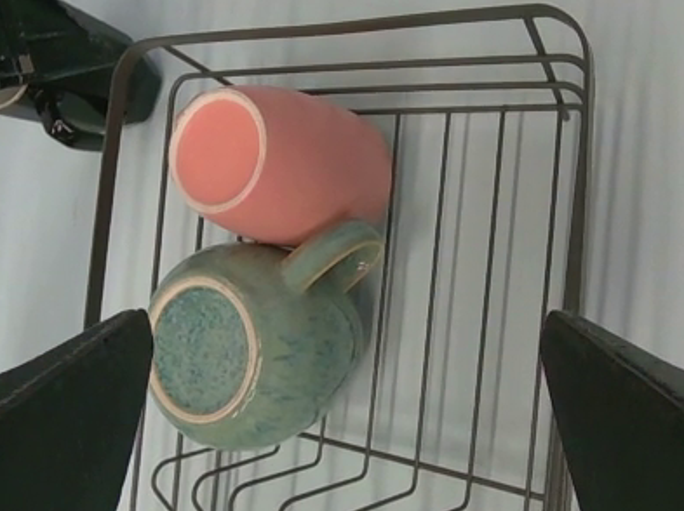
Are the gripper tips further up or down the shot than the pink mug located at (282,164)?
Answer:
In the shot, the gripper tips appear further down.
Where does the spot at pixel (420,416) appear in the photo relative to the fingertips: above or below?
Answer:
In the photo, the spot at pixel (420,416) is below the fingertips.
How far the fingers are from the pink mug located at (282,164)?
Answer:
16.2 cm away.
